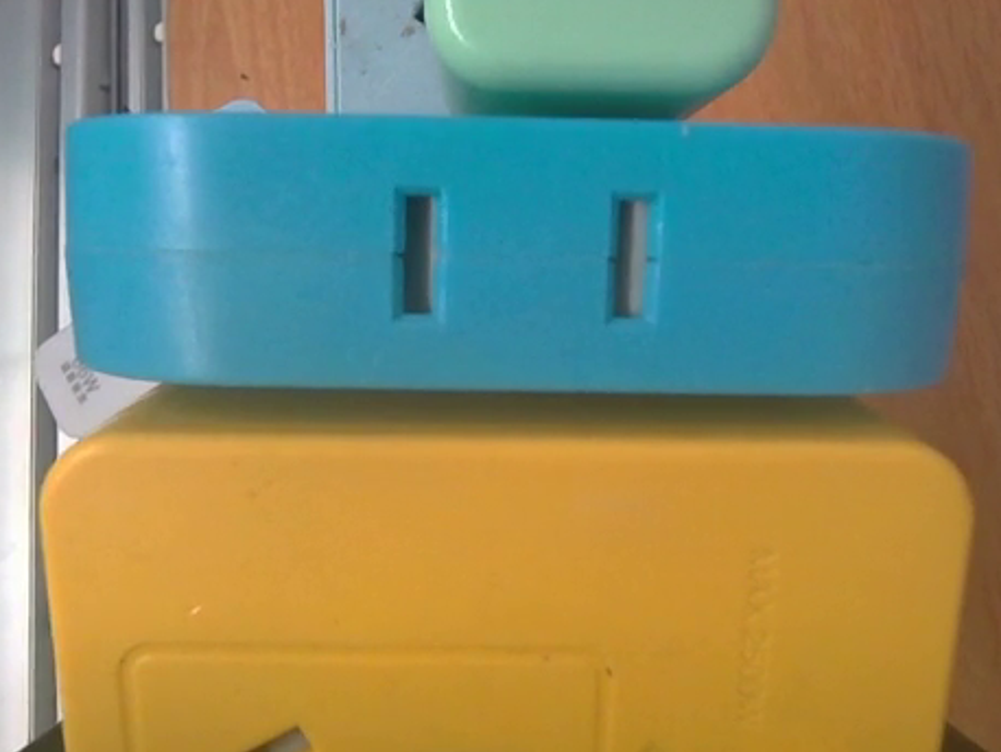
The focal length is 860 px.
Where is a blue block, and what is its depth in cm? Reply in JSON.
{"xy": [331, 252], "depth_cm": 5.0}
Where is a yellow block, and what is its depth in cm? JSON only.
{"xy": [407, 652], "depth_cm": 5.5}
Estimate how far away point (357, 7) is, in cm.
10.2
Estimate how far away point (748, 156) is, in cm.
5.0
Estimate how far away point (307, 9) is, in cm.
31.1
